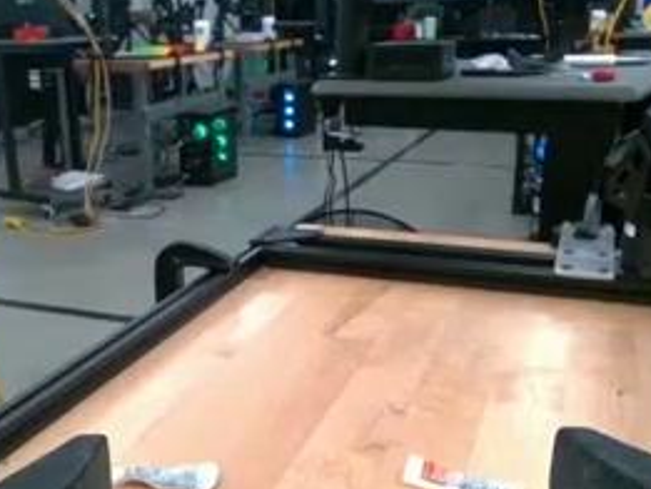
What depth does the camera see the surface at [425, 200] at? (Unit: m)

3.74

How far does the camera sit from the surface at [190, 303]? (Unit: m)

0.68

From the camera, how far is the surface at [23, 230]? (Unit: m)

4.14

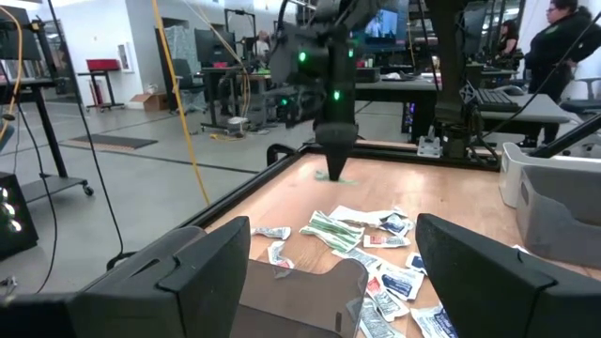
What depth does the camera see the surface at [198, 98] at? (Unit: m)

4.91

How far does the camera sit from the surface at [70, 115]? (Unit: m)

5.09

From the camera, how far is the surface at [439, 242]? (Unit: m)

0.09

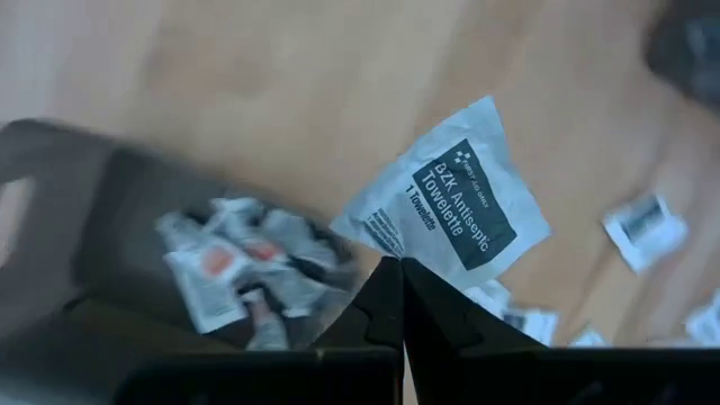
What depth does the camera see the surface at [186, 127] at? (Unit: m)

0.25

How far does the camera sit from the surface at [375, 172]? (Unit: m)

0.27

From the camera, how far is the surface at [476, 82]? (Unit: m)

0.26

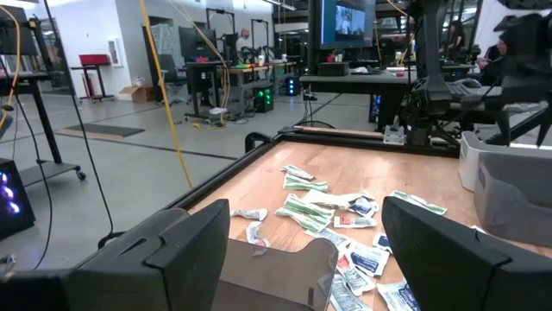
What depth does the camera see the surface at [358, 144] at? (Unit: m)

0.74

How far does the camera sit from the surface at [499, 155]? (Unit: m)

0.45

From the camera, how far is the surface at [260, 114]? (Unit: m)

4.89

